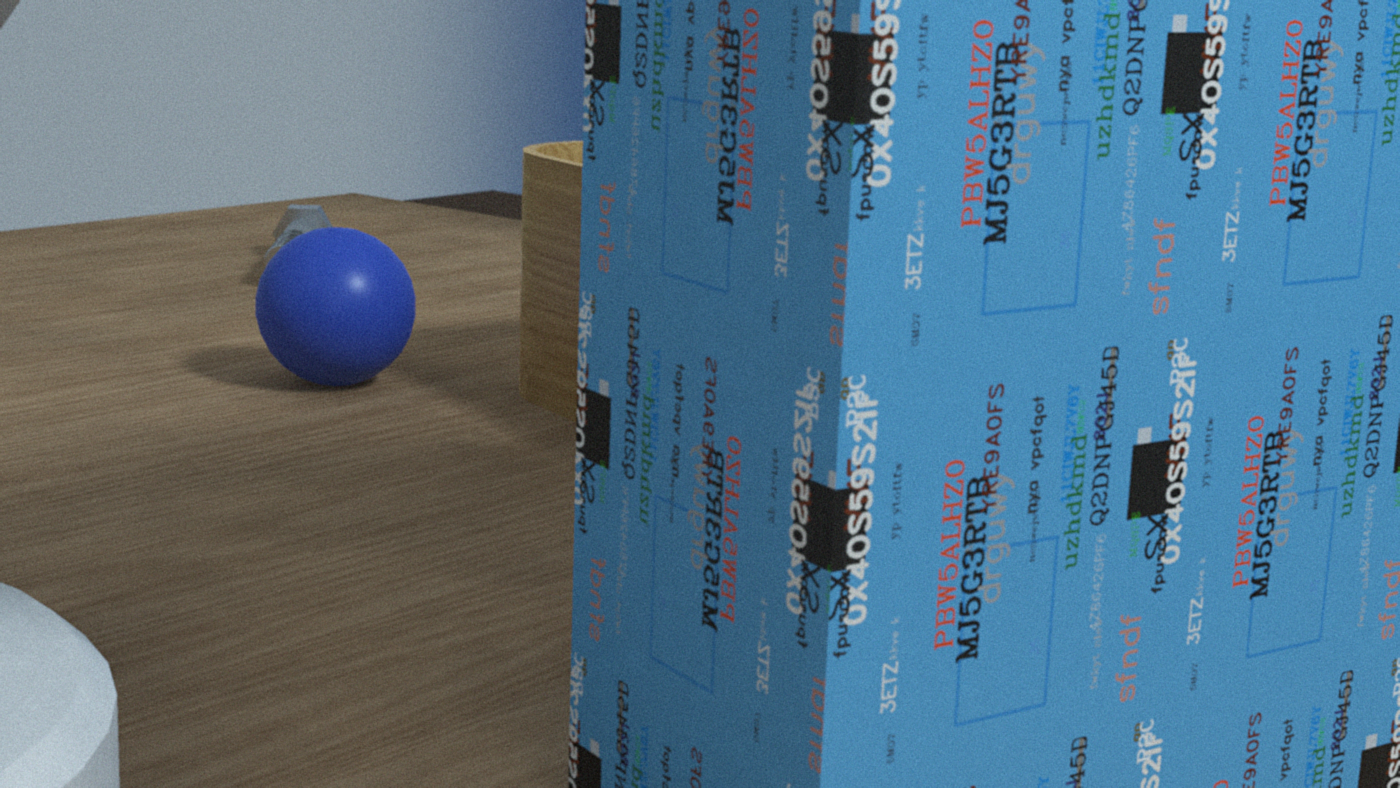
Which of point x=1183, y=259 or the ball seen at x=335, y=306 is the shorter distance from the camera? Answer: It looks like point x=1183, y=259 is nearer.
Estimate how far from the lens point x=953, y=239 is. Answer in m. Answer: Point x=953, y=239 sits about 0.253 m away.
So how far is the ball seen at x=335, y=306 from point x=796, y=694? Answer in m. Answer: roughly 0.315 m
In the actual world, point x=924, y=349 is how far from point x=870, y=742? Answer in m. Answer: roughly 0.050 m
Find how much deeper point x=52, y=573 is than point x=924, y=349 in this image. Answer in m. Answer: It's 0.158 m deeper.
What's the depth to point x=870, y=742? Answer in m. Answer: About 0.263 m.
